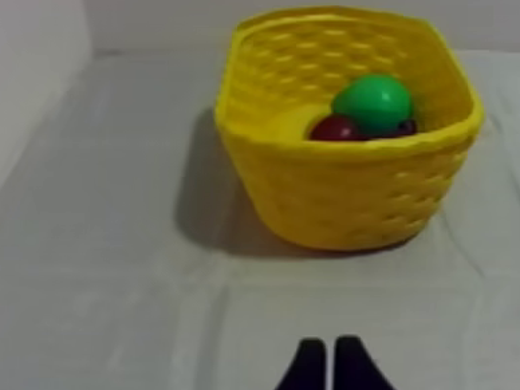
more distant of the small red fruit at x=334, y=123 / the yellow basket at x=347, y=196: the small red fruit
